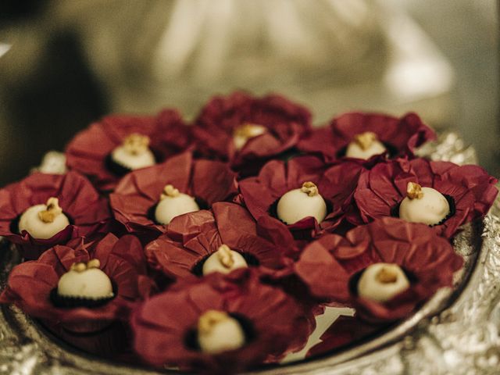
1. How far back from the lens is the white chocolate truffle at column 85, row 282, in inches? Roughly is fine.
20 inches
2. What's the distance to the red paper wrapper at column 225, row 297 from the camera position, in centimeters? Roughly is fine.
50 centimeters
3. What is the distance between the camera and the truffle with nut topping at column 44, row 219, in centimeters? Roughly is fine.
57 centimeters
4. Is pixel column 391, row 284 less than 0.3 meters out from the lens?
no
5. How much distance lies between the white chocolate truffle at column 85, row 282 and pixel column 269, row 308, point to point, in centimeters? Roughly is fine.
10 centimeters
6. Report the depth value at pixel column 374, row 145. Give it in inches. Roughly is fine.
24 inches
